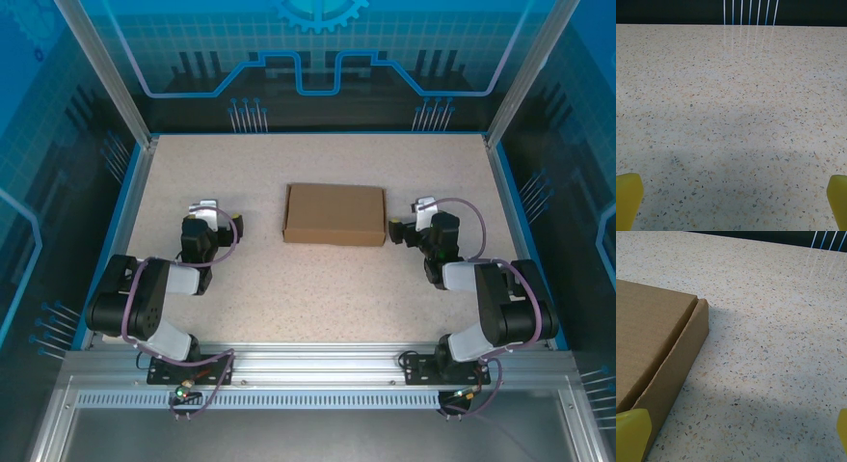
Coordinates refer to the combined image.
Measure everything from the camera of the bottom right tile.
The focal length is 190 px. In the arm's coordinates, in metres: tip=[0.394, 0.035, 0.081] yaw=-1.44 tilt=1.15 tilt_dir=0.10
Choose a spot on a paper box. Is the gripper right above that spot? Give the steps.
Paper box: at (629, 336)
Spot straight below the gripper: (737, 449)
Error right in the image: about -0.086 m
Error up in the image: about 0.066 m
Image right, in the arm's axes = (cos(yaw), sin(yaw)) = (cos(-1.44), sin(-1.44)) = (0.130, -0.991)
Image up, in the arm's axes = (-sin(yaw), cos(yaw)) = (0.991, 0.130)
Move = error right * image right + error up * image up = -0.086 * (0.130, -0.991) + 0.066 * (0.991, 0.130) = (0.054, 0.094) m
New position = tip + move = (0.394, 0.035) + (0.054, 0.094) = (0.448, 0.129) m
Length of the move = sqrt(0.054^2 + 0.094^2) = 0.108 m
Lined up (within 0.02 m)? 0.108 >= 0.02, so no
